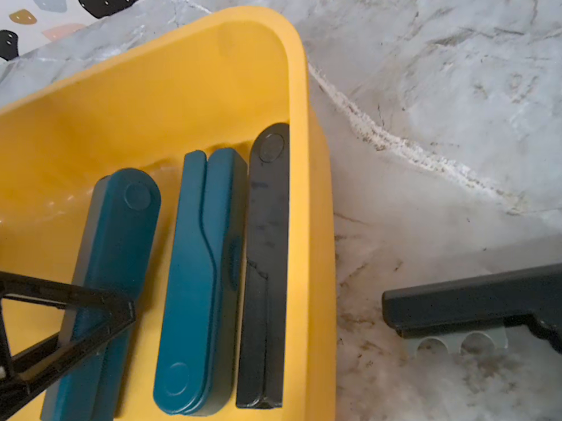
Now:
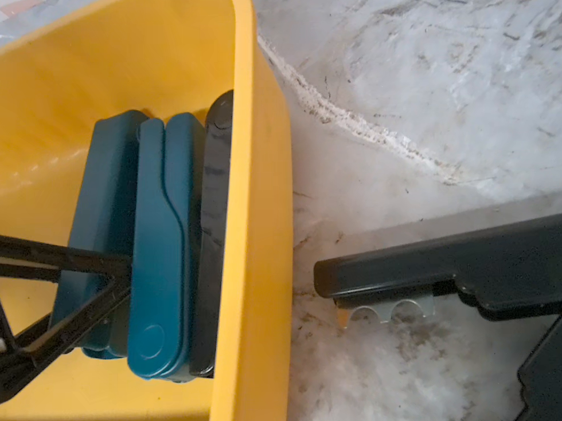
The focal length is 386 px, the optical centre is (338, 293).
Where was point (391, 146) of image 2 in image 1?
[450, 175]
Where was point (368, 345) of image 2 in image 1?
[433, 375]
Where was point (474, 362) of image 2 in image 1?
[547, 397]
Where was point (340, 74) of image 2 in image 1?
[393, 102]
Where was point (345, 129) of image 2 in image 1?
[401, 156]
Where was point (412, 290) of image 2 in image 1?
[484, 322]
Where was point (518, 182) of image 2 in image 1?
out of view
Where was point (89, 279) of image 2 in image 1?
moved
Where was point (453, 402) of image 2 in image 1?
out of view
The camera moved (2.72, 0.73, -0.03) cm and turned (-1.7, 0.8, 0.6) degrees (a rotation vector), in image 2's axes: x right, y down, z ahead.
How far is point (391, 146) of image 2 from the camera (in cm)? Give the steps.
In image 1: (450, 175)
Lens distortion: small, but non-square pixels can throw off triangulation
Depth by eye ≈ 20.0 cm
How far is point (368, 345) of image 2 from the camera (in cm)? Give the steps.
In image 1: (433, 375)
Lens distortion: small
With the camera's turn undone = (433, 375) rotated by (1.7, -0.8, -0.6) degrees = (428, 362)
Disparity in x = 428 − 368 = 60 px
Pixels from centre = 428 − 338 = 90 px
Depth = (focal length × move right − pixels from centre × move ahead) ÷ disparity = (386 × 2.72 − 90 × (-0.03)) ÷ 60 = (1049.92 − (-2.7)) ÷ 60 = 1052.62 ÷ 60 = 17.5 cm
